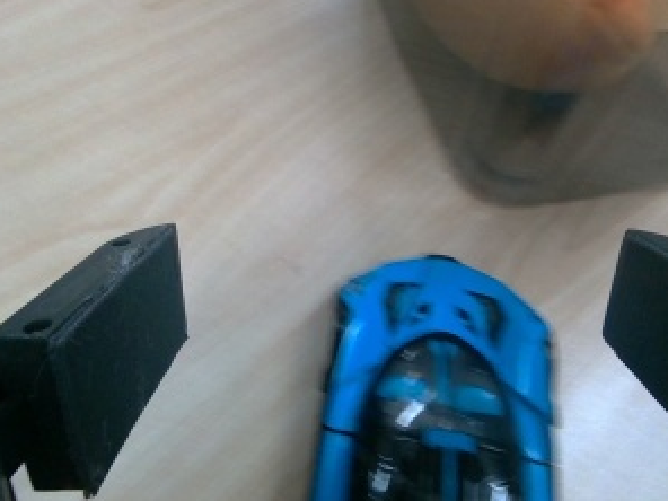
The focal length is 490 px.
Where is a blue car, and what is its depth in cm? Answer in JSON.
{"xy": [438, 409], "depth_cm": 12.9}
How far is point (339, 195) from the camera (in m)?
0.20
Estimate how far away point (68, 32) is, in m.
0.23
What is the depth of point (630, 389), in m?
0.17
